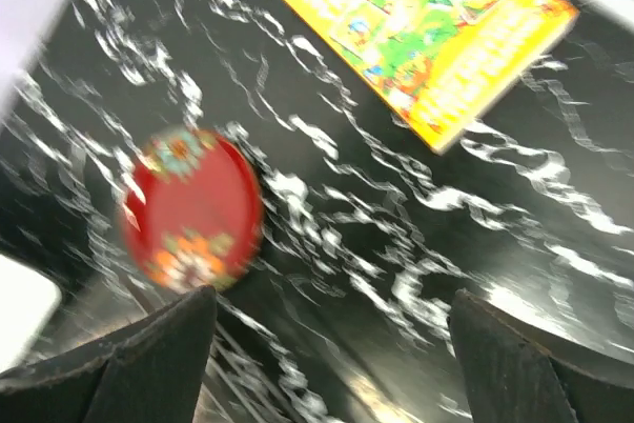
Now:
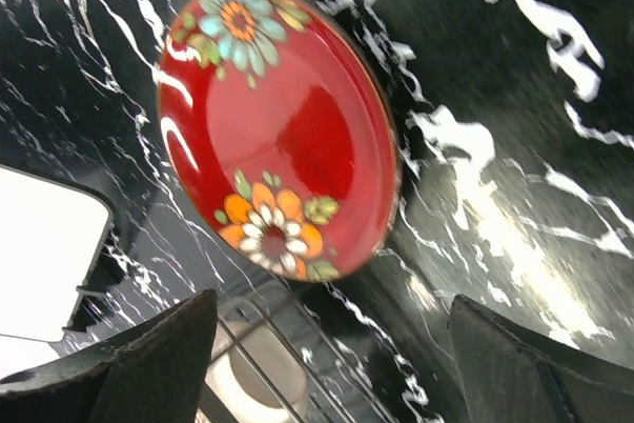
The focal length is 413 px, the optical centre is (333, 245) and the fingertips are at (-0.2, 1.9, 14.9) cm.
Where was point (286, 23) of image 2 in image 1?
[205, 147]
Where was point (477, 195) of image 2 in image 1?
[301, 211]
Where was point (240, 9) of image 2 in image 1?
[181, 144]
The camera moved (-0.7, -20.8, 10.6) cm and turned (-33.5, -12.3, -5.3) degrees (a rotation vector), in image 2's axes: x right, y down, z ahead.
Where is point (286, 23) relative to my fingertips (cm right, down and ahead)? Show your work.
In image 1: (205, 147)
Lens distortion: small
Corrected for the turn = (205, 147) rotated by (33.5, 12.3, 5.3) degrees = (294, -194)
Disparity in y = -194 - 23 = -217 px
Pixels from centre = -194 - 245 = -439 px
Depth = (focal length · move down - pixels from centre · move ahead) / disparity = (413 · (-20.8) - (-439) · 10.6) / (-217) = (-8590.4 - (-4653.4)) / (-217) = -3937 / (-217) = 18.1 cm
Right of the camera = (x - centre x) · depth / focal length = (286 - 333) · 18.1 / 413 = -2.1 cm
Down from the camera = (y - centre y) · depth / focal length = (23 - 245) · 18.1 / 413 = -9.7 cm
Offset = (right, down, depth) - fingertips = (-2.1, -9.7, 18.1) - (-0.2, 1.9, 14.9) = (-1.9, -11.6, 3.2) cm
Is that point where the fingertips would close? no
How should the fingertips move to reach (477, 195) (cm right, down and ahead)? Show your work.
In image 1: (301, 211)
Lens distortion: small
Corrected for the turn = (301, 211) rotated by (33.5, 12.3, 5.3) degrees = (414, -82)
Disparity in y = -82 - 195 = -277 px
Pixels from centre = -82 - 245 = -327 px
Depth = (focal length · move down - pixels from centre · move ahead) / disparity = (413 · (-20.8) - (-327) · 10.6) / (-277) = (-8590.4 - (-3466.2)) / (-277) = -5124.2 / (-277) = 18.5 cm
Right of the camera = (x - centre x) · depth / focal length = (477 - 333) · 18.5 / 413 = 6.5 cm
Down from the camera = (y - centre y) · depth / focal length = (195 - 245) · 18.5 / 413 = -2.2 cm
Offset = (right, down, depth) - fingertips = (6.5, -2.2, 18.5) - (-0.2, 1.9, 14.9) = (6.7, -4.1, 3.6) cm
Is that point where the fingertips would close? no
